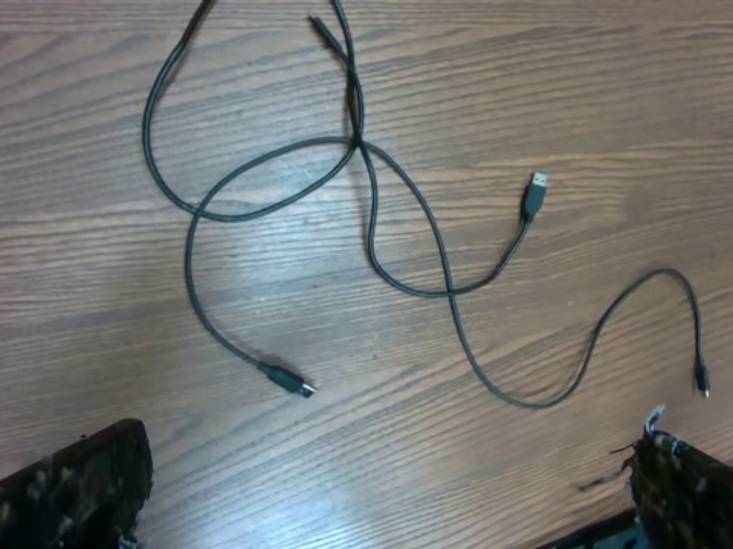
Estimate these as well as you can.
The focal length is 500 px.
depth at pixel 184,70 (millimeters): 374
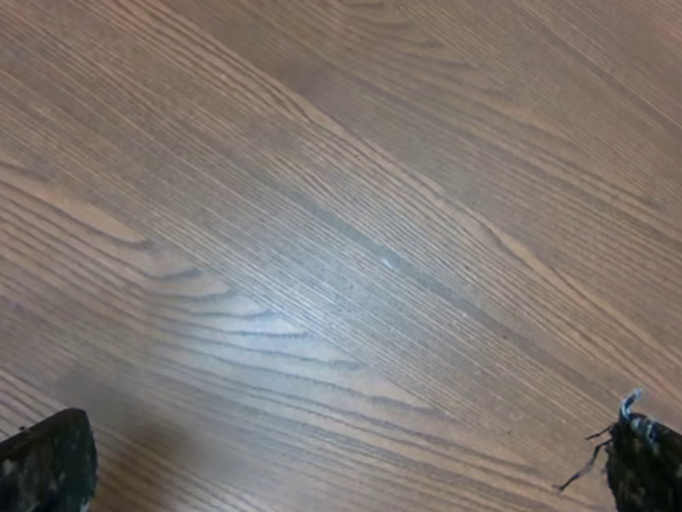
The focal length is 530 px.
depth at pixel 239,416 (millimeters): 384
